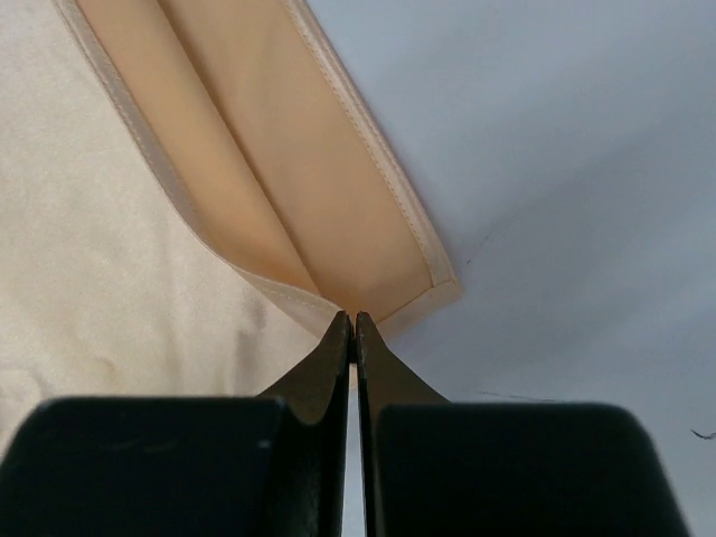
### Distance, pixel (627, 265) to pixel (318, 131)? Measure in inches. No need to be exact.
5 inches

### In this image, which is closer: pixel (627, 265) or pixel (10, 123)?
pixel (627, 265)

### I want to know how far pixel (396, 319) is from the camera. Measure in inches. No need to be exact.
7 inches

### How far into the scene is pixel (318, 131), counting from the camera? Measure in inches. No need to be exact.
6 inches

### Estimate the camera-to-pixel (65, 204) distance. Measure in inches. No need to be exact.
7 inches

